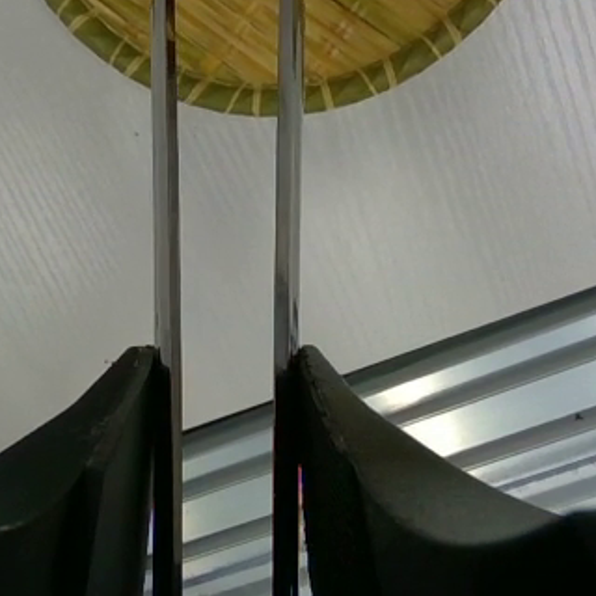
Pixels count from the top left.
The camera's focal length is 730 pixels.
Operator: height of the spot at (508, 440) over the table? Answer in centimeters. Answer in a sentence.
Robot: The spot at (508, 440) is 0.0cm above the table.
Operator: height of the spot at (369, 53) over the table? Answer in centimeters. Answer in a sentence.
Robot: Measured up from the table, the spot at (369, 53) is at 1.7cm.
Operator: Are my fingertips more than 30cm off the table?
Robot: No
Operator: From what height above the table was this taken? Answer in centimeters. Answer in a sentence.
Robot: The lens's height over the table is 26.6cm.
